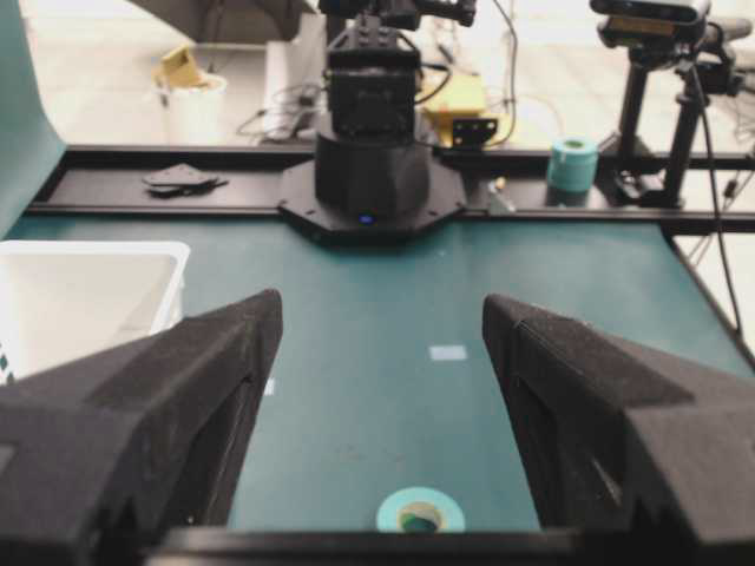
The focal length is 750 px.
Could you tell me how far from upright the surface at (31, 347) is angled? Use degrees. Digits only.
8
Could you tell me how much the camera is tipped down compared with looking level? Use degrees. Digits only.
32
